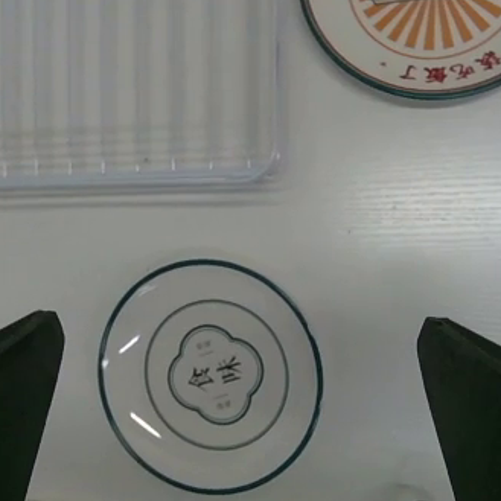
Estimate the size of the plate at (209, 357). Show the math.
True span: about 18.6 cm
Opposite edges: (210, 261), (210, 494)
Span in pixels = 494 - 261 = 233 px
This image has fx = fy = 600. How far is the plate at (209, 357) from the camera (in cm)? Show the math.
Depth = focal length * true span / span in pixels = 600 * 18.6 / 233 = 47.9 cm
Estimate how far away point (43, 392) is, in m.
0.141
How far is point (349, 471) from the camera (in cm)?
45.0
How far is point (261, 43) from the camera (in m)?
0.466
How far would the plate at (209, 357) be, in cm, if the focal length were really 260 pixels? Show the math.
Depth = focal length * true span / span in pixels = 260 * 18.6 / 233 = 20.8 cm
